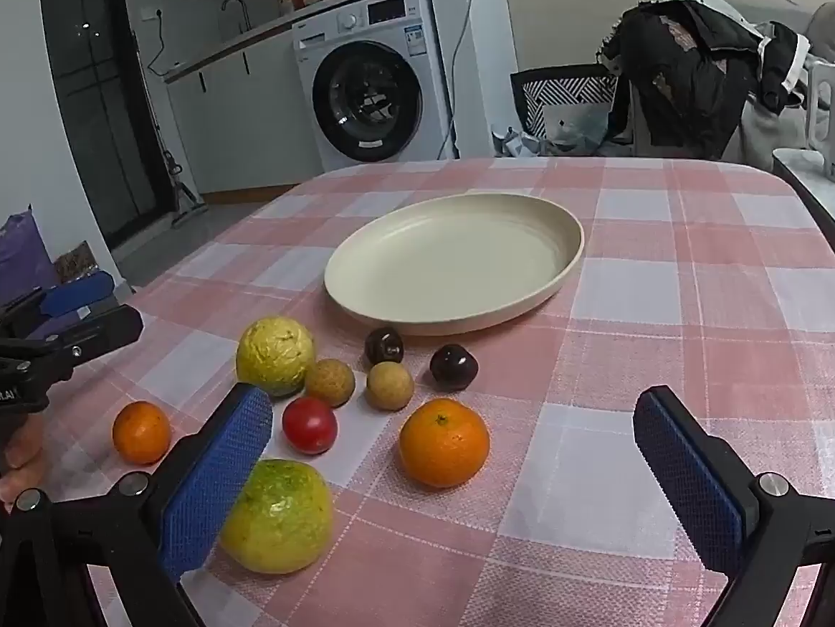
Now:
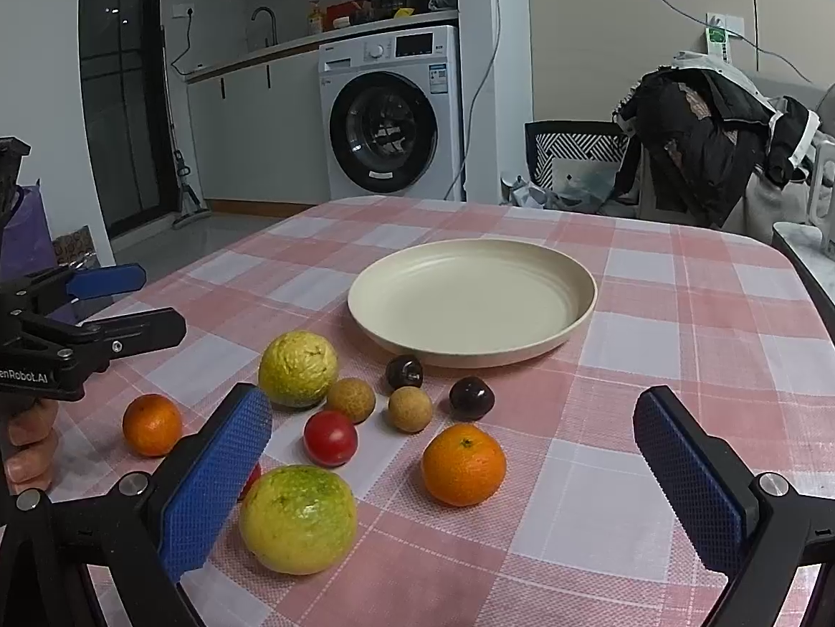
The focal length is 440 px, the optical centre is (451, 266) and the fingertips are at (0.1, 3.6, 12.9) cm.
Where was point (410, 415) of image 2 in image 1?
[387, 392]
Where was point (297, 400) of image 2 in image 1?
[276, 389]
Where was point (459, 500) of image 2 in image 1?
[439, 481]
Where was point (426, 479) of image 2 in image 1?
[405, 461]
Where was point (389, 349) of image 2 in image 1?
[366, 324]
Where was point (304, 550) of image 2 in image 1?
[274, 550]
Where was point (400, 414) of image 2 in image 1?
[377, 392]
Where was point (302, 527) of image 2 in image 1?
[269, 526]
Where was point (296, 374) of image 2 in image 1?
[270, 362]
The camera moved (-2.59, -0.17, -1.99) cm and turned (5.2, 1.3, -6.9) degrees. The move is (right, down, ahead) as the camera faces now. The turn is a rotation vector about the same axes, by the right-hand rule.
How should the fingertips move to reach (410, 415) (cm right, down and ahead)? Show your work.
Same point in image 1: (387, 392)
Lens distortion: small
Corrected for the turn = (387, 392) rotated by (-5.2, -1.3, 6.9) degrees = (357, 427)
Parallax in x = 357 - 410 = -53 px
Pixels from centre = 357 - 451 = -94 px
Depth = (focal length * move right - pixels from centre * move ahead) / parallax = (440 * (-2.59) - (-94) * (-1.99)) / (-53) = (-1139.6 - 187.06) / (-53) = -1326.66 / (-53) = 25.0 cm
Right of the camera: about -2.5 cm
Down from the camera: about 8.8 cm
Offset = (right, down, depth) - fingertips = (-2.5, 8.8, 25.0) - (0.1, 3.6, 12.9) = (-2.6, 5.2, 12.1) cm
If I closed now, would that point be between the fingertips? no
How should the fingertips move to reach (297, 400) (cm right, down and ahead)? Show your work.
Same point in image 1: (276, 389)
Lens distortion: too large to triangulate
Depth: about 26.1 cm
Right of the camera: about -9.9 cm
Down from the camera: about 8.6 cm
Offset = (right, down, depth) - fingertips = (-9.9, 8.6, 26.1) - (0.1, 3.6, 12.9) = (-10.0, 5.0, 13.2) cm
If I closed now, would that point be between the fingertips? no
